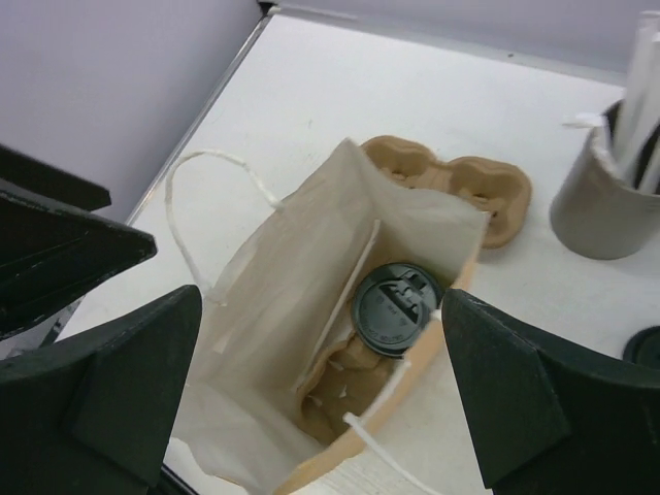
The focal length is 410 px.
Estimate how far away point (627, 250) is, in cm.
43.6
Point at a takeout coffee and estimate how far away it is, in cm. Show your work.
Position in the image: (396, 308)
Endpoints: (365, 343), (420, 267)
Apparent size = √((420 - 365)² + (343 - 267)²) = 94 px
True size ≈ 8.6 cm
Distance from the camera = focal length × true size / apparent size = 410 × 8.6 / 94 = 37.5 cm
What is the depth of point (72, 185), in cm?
25.7
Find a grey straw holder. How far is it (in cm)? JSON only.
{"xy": [603, 205], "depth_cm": 37.3}
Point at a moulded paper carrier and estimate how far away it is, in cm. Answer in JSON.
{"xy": [349, 401], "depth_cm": 43.9}
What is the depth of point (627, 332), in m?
0.423
